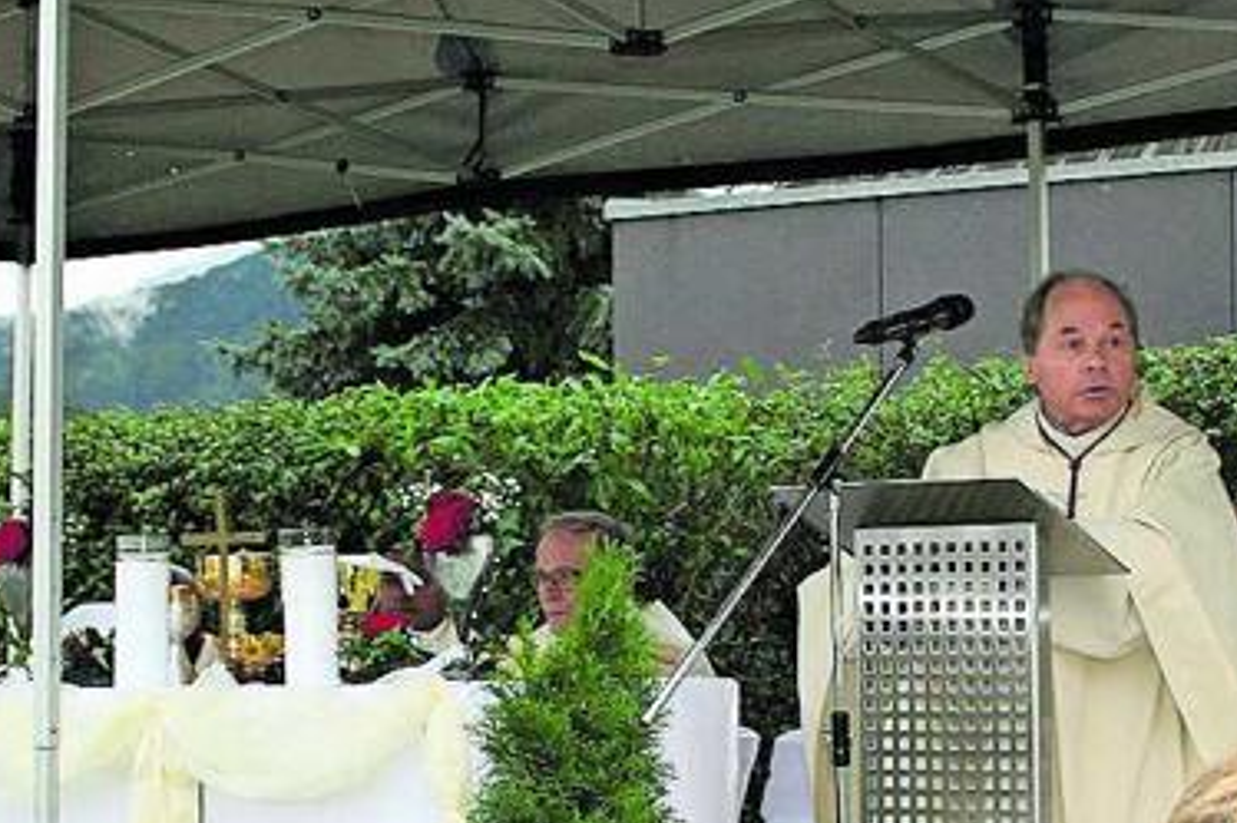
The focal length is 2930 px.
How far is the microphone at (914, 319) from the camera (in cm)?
505.1
